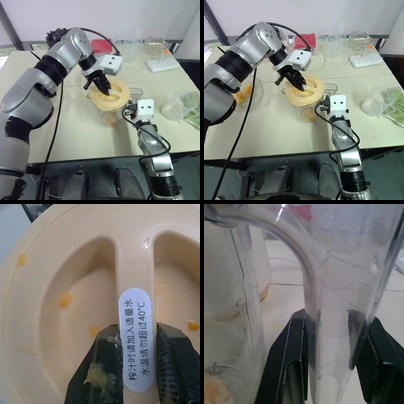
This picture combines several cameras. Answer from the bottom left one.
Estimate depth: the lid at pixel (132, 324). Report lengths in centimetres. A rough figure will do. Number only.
9
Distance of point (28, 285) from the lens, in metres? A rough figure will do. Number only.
0.11
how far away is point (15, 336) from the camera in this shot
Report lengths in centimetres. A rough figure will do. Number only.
11
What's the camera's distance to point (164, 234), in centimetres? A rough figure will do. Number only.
10
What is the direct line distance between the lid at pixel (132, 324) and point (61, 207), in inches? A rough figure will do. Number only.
3
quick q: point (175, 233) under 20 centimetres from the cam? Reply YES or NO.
YES.
